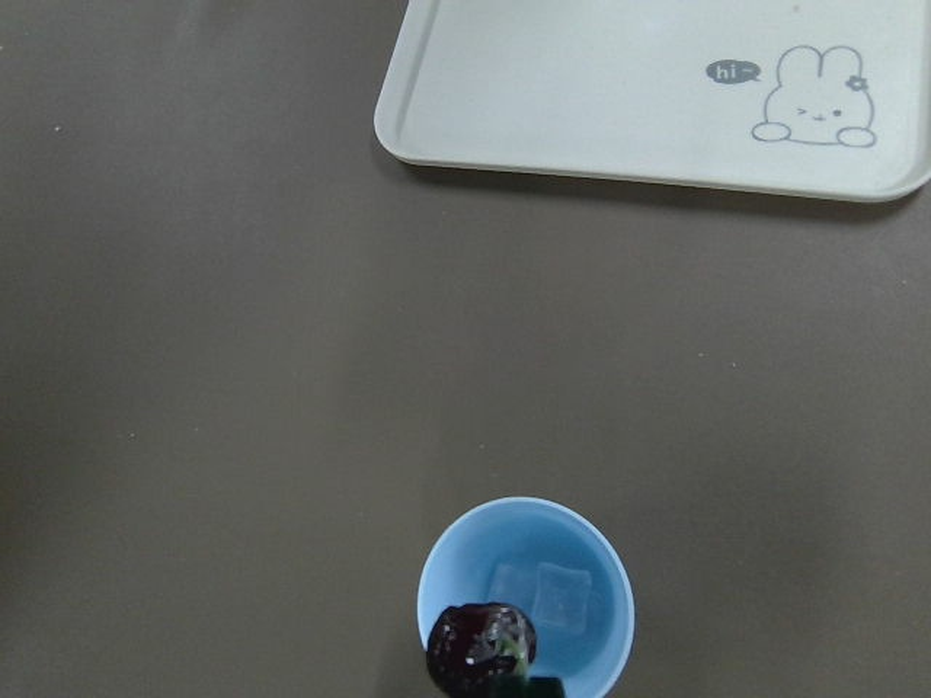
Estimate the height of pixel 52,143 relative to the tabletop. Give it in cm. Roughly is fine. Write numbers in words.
zero centimetres
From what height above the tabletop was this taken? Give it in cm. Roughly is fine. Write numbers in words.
thirty-three centimetres
